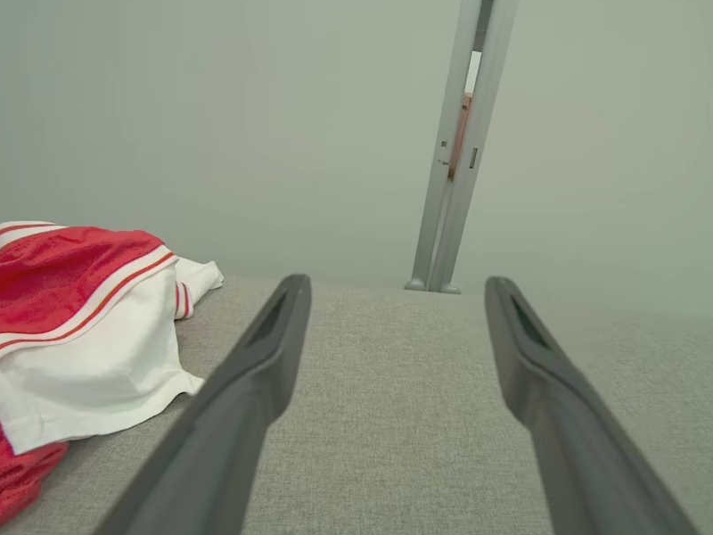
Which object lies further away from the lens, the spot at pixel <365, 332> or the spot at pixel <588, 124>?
the spot at pixel <588, 124>
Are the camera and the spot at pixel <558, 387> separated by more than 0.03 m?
yes
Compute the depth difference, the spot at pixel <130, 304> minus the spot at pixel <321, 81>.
approx. -0.383 m
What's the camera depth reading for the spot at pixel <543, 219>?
approx. 0.791 m
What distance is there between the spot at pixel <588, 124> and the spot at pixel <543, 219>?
approx. 0.180 m
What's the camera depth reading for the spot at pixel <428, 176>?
approx. 0.761 m
